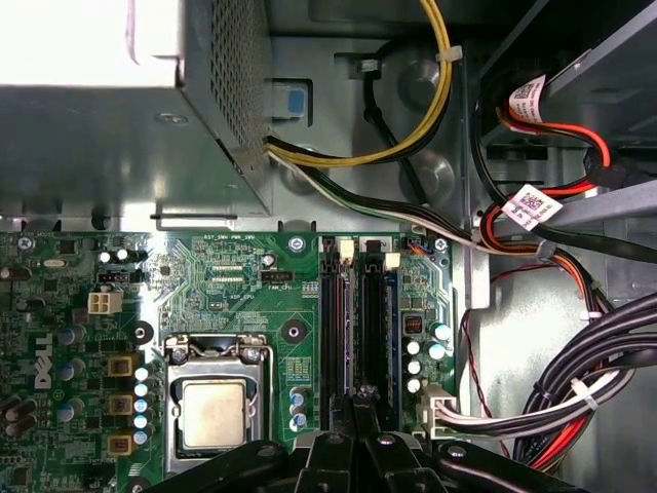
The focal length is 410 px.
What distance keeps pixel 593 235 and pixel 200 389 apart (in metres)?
0.177

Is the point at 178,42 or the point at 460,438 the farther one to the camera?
the point at 460,438

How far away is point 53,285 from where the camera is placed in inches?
7.75

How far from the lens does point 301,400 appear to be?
0.655 feet

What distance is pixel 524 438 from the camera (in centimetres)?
16.0

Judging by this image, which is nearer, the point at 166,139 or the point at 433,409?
the point at 166,139

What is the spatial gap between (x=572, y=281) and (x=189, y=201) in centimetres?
20.7

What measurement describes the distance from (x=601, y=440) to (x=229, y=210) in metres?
0.239

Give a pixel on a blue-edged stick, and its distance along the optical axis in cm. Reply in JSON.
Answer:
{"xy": [390, 329], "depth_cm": 19.0}

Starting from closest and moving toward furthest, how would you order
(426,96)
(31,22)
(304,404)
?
(31,22), (304,404), (426,96)

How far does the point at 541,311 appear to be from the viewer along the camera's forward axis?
225mm

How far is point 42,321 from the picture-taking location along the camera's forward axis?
0.196 metres

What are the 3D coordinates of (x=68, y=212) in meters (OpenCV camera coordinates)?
(-0.125, -0.019, 0.194)

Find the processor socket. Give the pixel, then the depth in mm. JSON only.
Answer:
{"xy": [214, 412], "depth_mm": 192}

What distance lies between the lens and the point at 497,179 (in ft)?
0.708

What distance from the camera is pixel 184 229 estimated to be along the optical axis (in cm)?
20.5

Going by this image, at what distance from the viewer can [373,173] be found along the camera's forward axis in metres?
0.218

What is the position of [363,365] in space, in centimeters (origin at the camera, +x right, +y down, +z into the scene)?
(1.8, 5.4, 19.5)

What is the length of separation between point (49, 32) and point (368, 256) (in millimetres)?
154
